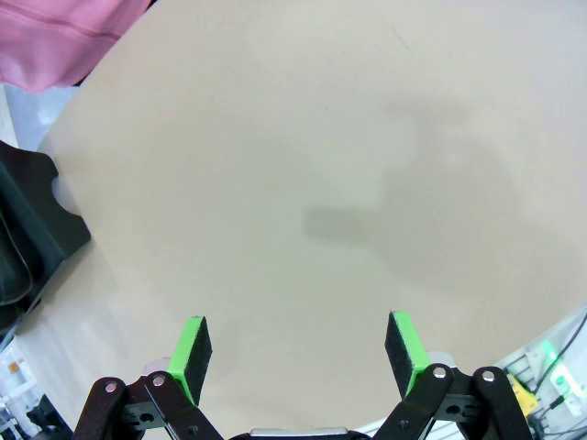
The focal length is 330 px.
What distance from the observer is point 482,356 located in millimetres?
313

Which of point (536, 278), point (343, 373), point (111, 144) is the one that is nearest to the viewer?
point (536, 278)

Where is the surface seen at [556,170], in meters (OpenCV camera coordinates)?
(0.269, -0.058, 0.263)

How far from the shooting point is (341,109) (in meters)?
0.308

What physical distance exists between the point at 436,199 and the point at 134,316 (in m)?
0.407

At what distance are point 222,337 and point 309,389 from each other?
123mm

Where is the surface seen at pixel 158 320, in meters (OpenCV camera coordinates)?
(-0.181, 0.124, 0.406)

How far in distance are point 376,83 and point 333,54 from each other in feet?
0.173

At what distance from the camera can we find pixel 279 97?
0.320 metres

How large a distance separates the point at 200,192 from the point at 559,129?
0.397 meters

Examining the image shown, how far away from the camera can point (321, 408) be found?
1.218 feet

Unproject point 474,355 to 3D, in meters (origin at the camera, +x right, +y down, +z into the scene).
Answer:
(0.202, 0.144, 0.315)

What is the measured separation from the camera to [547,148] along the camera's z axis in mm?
262

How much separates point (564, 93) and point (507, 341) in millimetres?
278

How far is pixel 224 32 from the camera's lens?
321 millimetres

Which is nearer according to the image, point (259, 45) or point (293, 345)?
point (259, 45)

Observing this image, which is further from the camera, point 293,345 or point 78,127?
point 78,127

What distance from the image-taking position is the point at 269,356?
0.374 metres

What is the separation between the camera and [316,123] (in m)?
0.317

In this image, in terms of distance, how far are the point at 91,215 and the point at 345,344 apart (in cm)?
37.5

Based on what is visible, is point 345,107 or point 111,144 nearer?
point 345,107

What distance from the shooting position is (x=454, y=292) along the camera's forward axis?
311 millimetres

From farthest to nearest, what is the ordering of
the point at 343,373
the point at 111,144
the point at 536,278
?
the point at 111,144, the point at 343,373, the point at 536,278
